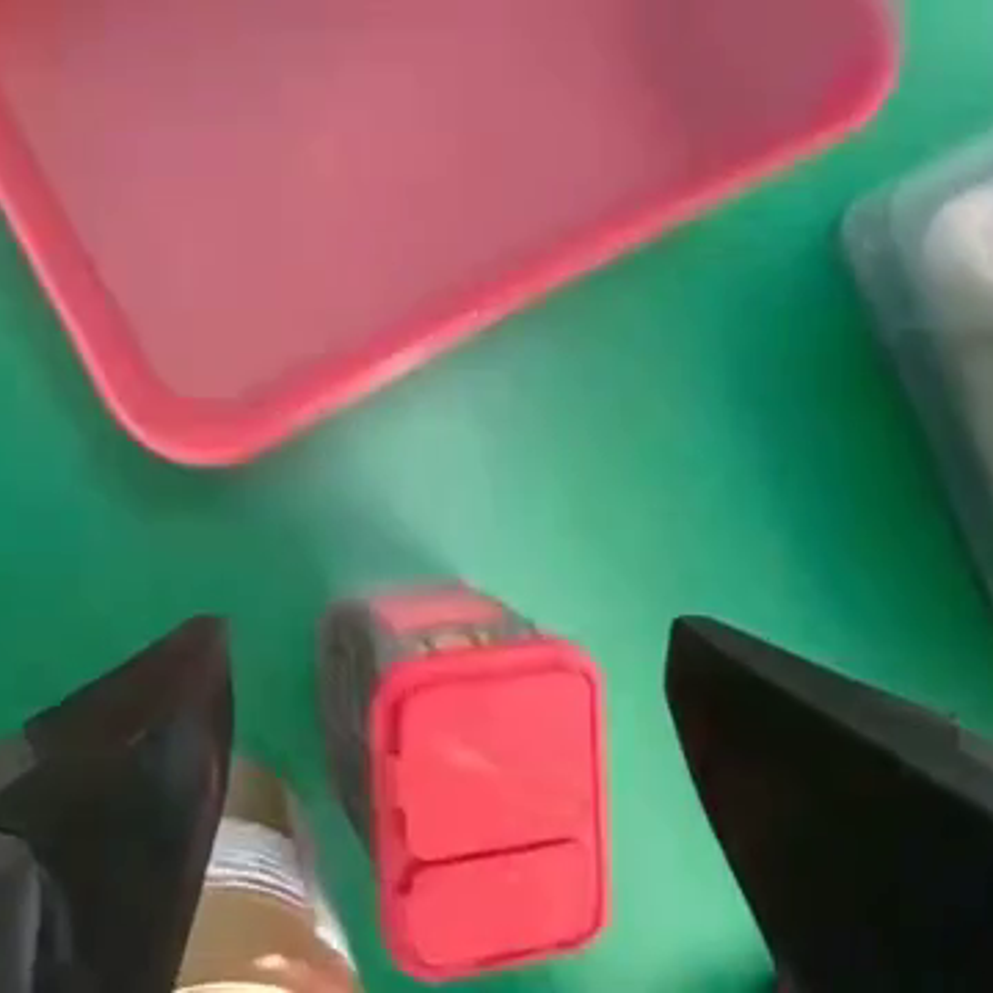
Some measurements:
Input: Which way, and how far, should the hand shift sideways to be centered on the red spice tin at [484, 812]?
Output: right: 0.2 inches
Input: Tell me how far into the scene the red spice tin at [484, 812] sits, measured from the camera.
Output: around 5.8 inches
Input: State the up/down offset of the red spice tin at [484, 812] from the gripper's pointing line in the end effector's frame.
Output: down: 1.7 inches
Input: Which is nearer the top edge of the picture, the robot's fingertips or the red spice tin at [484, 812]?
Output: the robot's fingertips
